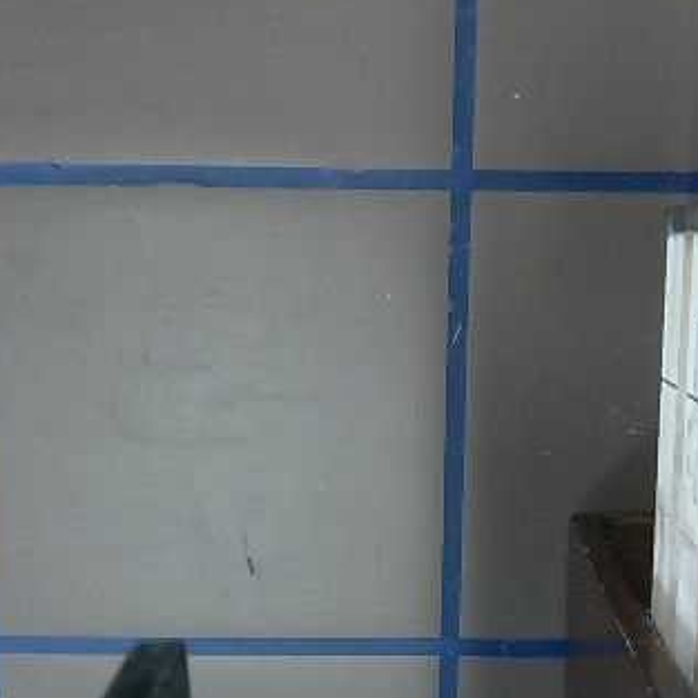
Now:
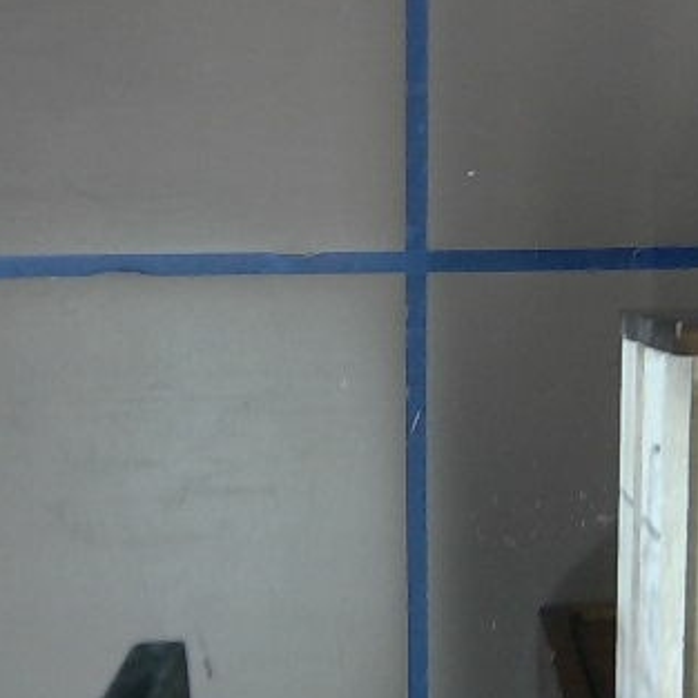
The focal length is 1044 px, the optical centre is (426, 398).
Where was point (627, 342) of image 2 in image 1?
[674, 235]
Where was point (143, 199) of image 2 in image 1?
[203, 111]
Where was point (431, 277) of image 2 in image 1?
[475, 195]
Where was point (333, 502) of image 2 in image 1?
[375, 411]
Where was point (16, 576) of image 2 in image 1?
[68, 476]
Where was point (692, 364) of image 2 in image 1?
out of view
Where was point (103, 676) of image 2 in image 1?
[149, 576]
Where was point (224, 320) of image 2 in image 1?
[276, 230]
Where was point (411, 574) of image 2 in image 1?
[448, 482]
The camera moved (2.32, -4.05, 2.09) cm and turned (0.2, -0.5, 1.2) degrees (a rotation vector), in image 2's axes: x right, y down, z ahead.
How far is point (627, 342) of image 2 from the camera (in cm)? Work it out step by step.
Same point in image 1: (674, 235)
Lens distortion: small
Without the rotation = (674, 235) rotated by (-0.2, 0.5, -1.2) degrees = (680, 233)
Shift in y = 233 − 342 = -109 px
Pixels from centre = 233 − 398 = -165 px
Depth = (focal length × move down − pixels from centre × move ahead) ÷ shift = (1044 × (-4.05) − (-165) × 2.09) ÷ (-109) = (-4228.2 − (-344.85)) ÷ (-109) = -3883.35 ÷ (-109) = 35.6 cm
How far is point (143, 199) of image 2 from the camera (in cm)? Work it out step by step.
Same point in image 1: (203, 111)
Lens distortion: small
Without the rotation = (203, 111) rotated by (-0.2, 0.5, -1.2) degrees = (207, 120)
Shift in y = 120 − 199 = -79 px
Pixels from centre = 120 − 398 = -278 px
Depth = (focal length × move down − pixels from centre × move ahead) ÷ shift = (1044 × (-4.05) − (-278) × 2.09) ÷ (-79) = (-4228.2 − (-581.02)) ÷ (-79) = -3647.18 ÷ (-79) = 46.2 cm
